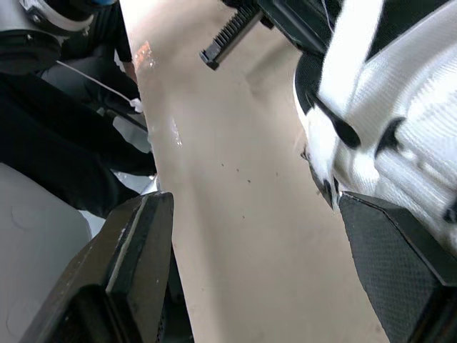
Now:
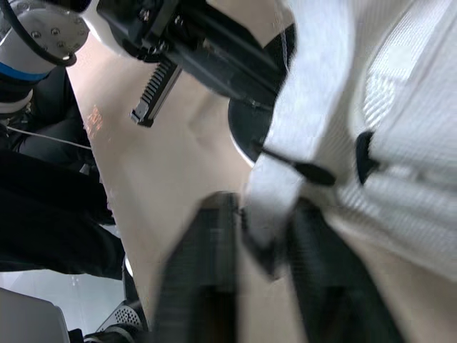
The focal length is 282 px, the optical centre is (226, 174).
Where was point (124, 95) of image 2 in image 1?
[180, 37]
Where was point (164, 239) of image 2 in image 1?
[202, 177]
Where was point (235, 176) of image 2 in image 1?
[286, 130]
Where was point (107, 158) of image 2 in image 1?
[153, 95]
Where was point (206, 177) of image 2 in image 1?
[255, 127]
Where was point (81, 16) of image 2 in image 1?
out of view
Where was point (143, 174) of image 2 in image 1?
[189, 114]
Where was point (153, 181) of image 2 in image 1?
[200, 123]
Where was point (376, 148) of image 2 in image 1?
moved
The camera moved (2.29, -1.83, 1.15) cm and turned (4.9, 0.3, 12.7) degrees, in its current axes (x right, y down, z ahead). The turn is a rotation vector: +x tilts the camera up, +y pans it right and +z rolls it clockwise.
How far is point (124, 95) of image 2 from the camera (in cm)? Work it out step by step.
Same point in image 1: (180, 37)
Lens distortion: small
Without the rotation = (180, 37) rotated by (-4.9, -0.3, -12.7) degrees = (155, 78)
Disparity in x = 155 - 124 = 31 px
Pixels from centre = 155 - 226 = -71 px
Depth = (focal length × move right - pixels from centre × move ahead) / disparity = (282 × 2.29 - (-71) × 1.15) / 31 = (645.78 - (-81.65)) / 31 = 727.43 / 31 = 23.5 cm
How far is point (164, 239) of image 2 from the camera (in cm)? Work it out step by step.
Same point in image 1: (202, 177)
Lens distortion: small
Without the rotation = (202, 177) rotated by (-4.9, -0.3, -12.7) degrees = (204, 206)
Disparity in x = 204 - 164 = 40 px
Pixels from centre = 204 - 226 = -22 px
Depth = (focal length × move right - pixels from centre × move ahead) / disparity = (282 × 2.29 - (-22) × 1.15) / 40 = (645.78 - (-25.3)) / 40 = 671.08 / 40 = 16.8 cm
